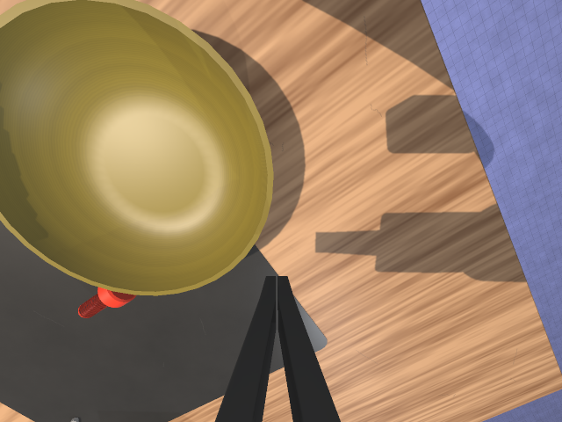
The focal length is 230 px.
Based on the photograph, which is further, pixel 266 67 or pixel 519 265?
pixel 519 265

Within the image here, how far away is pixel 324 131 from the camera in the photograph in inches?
5.49

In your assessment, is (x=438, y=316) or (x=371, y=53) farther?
(x=438, y=316)

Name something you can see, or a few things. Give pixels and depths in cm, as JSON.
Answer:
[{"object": "bowl", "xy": [127, 147], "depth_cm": 13.4}, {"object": "bolt", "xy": [106, 299], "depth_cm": 14.9}]

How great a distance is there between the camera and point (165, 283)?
0.457 ft

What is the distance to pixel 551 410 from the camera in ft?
4.909

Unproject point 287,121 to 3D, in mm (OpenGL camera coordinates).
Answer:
(4, 54, -137)

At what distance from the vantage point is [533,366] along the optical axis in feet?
0.738

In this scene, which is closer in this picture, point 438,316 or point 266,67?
point 266,67

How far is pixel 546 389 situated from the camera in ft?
0.785

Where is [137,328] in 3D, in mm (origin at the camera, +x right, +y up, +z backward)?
(-119, -97, -187)

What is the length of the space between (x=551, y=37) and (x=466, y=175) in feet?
3.673

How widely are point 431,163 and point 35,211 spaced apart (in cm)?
23.9

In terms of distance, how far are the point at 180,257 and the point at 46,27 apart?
124 millimetres

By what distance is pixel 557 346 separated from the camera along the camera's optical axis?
1282 mm

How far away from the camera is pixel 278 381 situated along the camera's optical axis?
0.218 meters

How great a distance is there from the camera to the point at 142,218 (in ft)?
0.491

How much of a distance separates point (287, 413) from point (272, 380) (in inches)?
2.15
